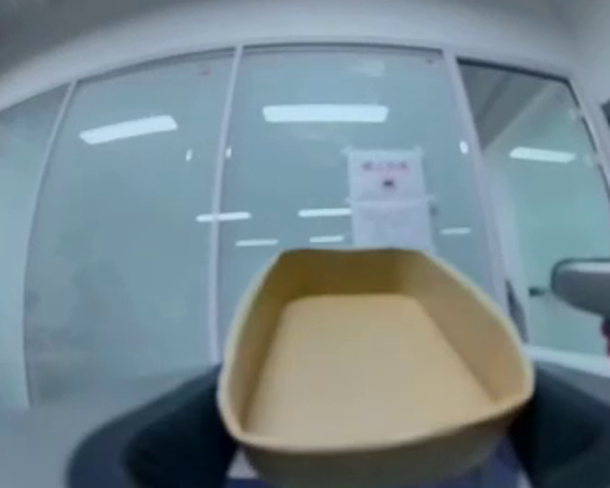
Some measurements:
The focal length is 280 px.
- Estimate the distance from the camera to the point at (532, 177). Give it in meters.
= 1.31
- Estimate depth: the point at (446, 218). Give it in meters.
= 1.00
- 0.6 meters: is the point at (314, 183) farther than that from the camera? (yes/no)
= yes
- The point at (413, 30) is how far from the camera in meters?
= 1.23
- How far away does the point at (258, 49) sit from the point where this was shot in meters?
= 1.27
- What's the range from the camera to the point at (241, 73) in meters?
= 1.24
